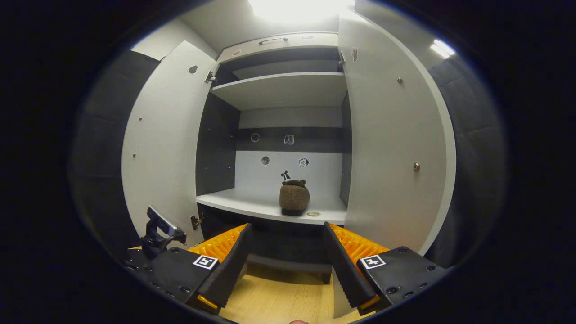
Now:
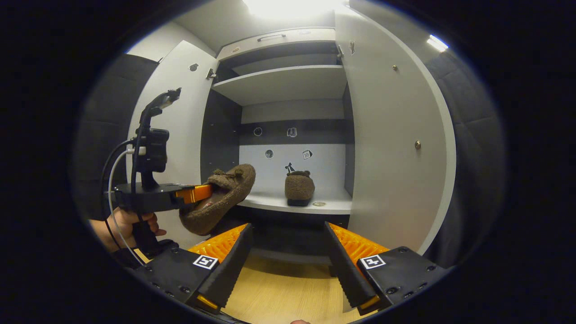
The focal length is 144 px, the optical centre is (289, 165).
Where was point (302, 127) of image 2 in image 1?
[299, 135]
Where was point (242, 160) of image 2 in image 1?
[238, 166]
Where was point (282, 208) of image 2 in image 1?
[277, 217]
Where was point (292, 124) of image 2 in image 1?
[290, 131]
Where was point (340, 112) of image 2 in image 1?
[338, 121]
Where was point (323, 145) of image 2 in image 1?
[320, 153]
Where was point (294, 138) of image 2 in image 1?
[291, 146]
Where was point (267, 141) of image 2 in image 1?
[263, 147]
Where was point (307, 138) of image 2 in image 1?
[304, 146]
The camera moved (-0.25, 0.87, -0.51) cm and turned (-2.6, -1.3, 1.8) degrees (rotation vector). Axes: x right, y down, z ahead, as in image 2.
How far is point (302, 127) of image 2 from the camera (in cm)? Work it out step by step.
Same point in image 1: (299, 135)
Lens distortion: too large to triangulate
Depth: about 64.2 cm
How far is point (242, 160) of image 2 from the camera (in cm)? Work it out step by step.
Same point in image 1: (238, 166)
Lens distortion: small
Corrected for the turn = (238, 166) rotated by (2.6, 1.3, -1.8) degrees = (242, 161)
Shift in y = 161 - 160 = 1 px, too small to triangulate
Depth: about 72.9 cm
